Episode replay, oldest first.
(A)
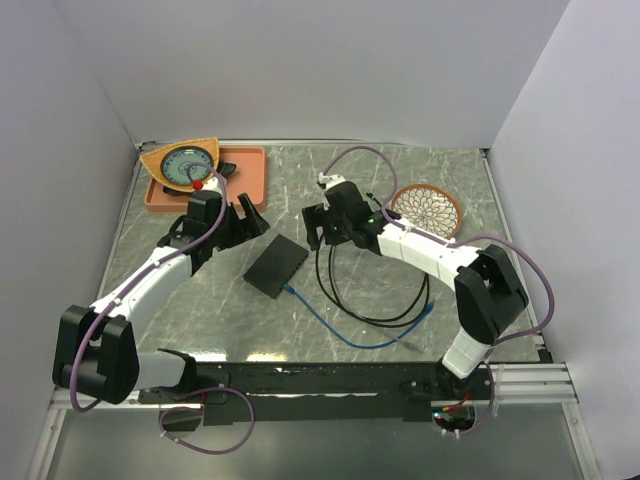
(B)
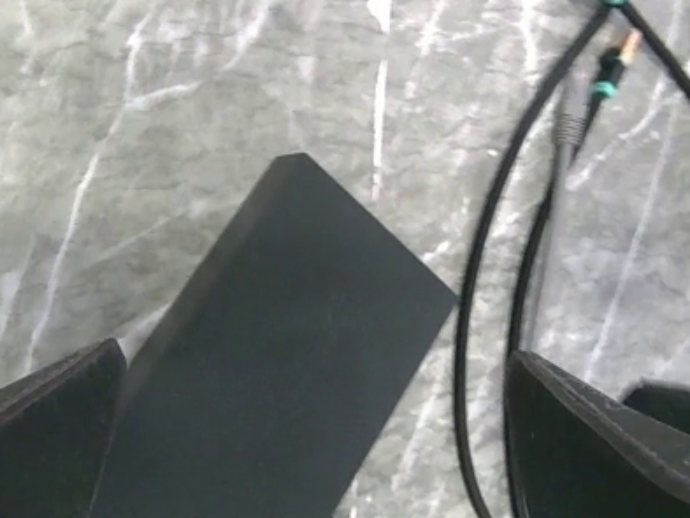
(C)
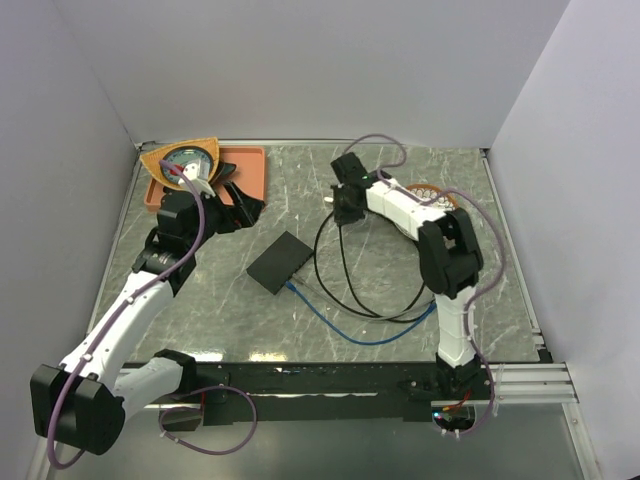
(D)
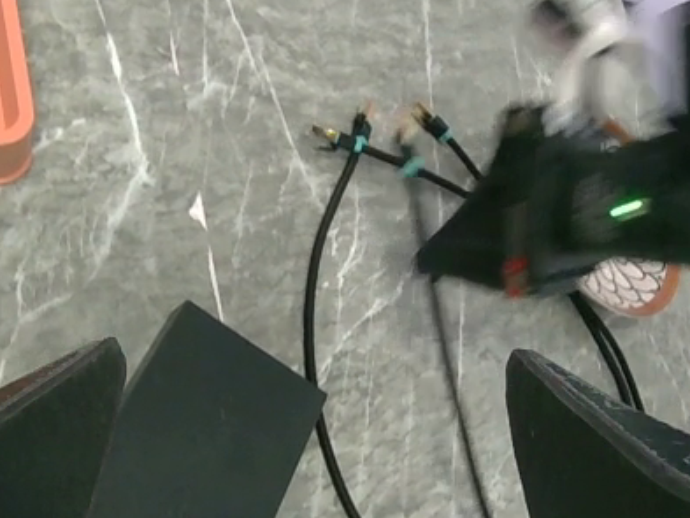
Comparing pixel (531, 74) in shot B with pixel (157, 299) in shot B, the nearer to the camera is pixel (157, 299) in shot B.
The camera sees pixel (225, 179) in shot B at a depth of 10.7 inches.
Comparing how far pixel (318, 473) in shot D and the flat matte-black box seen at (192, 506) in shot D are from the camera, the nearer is the flat matte-black box seen at (192, 506) in shot D.
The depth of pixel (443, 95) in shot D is 23.2 inches.
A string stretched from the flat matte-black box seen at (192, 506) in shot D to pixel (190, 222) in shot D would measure 6.6 inches.
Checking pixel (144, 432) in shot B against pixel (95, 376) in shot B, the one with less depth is pixel (95, 376) in shot B.
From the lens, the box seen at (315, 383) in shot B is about 10.5 inches away.
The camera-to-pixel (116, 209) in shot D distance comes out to 15.5 inches.
